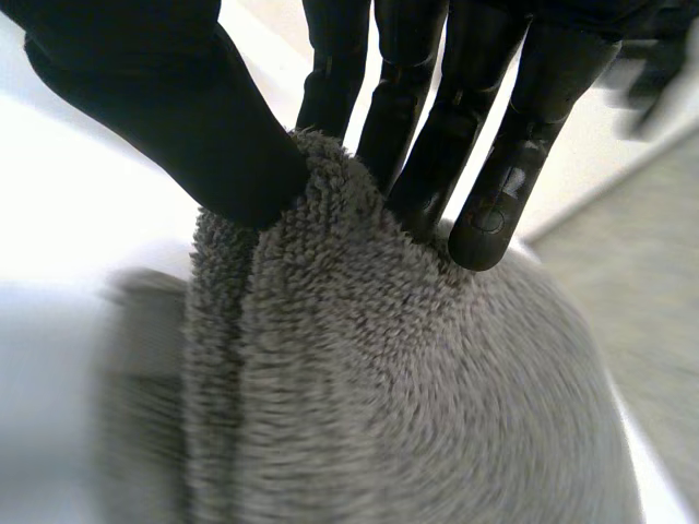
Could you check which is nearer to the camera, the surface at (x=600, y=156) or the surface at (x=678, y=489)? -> The surface at (x=678, y=489) is nearer.
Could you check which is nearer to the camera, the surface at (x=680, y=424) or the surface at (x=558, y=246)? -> The surface at (x=680, y=424) is nearer.
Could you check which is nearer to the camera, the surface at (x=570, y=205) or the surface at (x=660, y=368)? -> The surface at (x=660, y=368) is nearer.
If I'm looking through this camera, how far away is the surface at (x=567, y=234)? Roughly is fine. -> Around 86 cm.
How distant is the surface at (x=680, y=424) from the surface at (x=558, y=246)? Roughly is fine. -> It comes to 37 cm.
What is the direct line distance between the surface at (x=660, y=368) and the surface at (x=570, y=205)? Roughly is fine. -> It's about 34 cm.
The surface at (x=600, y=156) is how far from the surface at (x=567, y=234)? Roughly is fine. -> Around 16 cm, point to point.
